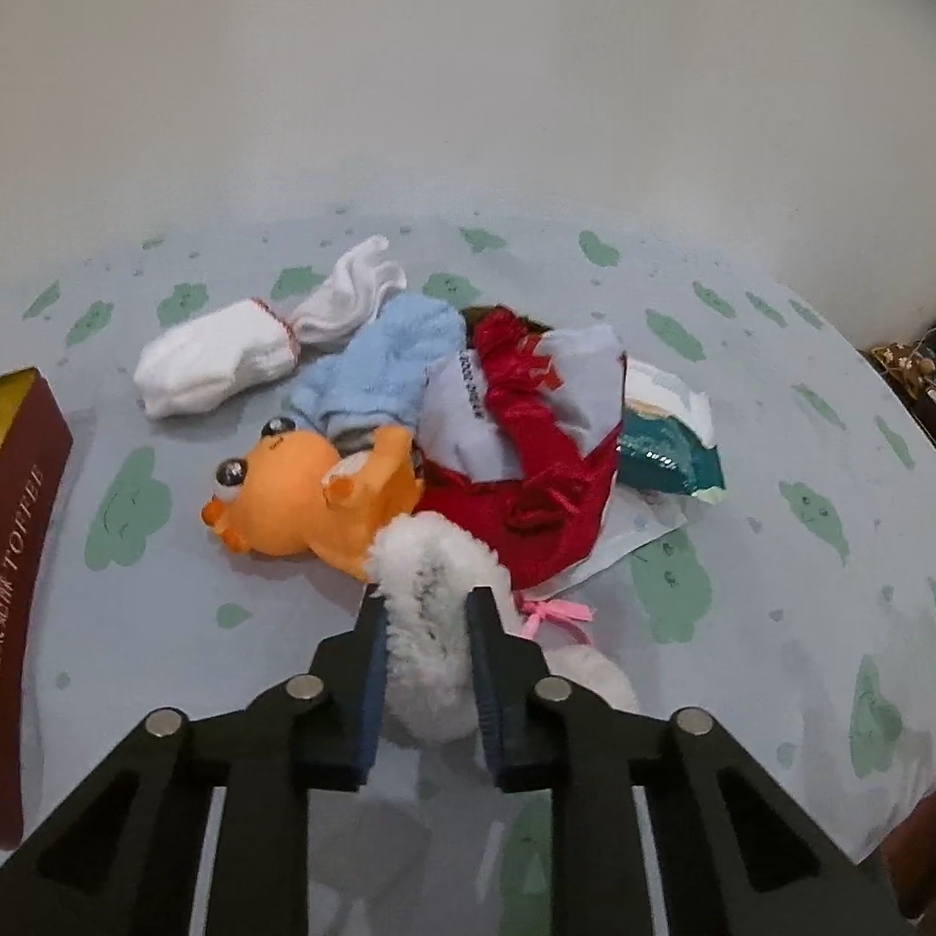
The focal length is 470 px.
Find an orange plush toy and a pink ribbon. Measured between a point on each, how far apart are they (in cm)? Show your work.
Orange plush toy: at (289, 498), depth ≈ 15.1 cm
Pink ribbon: at (568, 615), depth ≈ 16.4 cm
Offset in the image plane ≈ 10.9 cm
Depth offset = 16.4 − 15.1 = 1.3 cm
Straight-line distance = √(offset in the image plane² + depth offset²) = √(10.9² + 1.3²) = 11.0 cm
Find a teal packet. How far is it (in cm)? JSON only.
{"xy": [665, 447], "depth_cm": 18.2}
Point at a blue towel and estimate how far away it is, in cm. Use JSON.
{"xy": [361, 389], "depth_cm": 20.5}
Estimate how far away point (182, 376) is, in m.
0.199
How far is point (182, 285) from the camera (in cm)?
33.9
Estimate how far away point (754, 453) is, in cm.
23.5
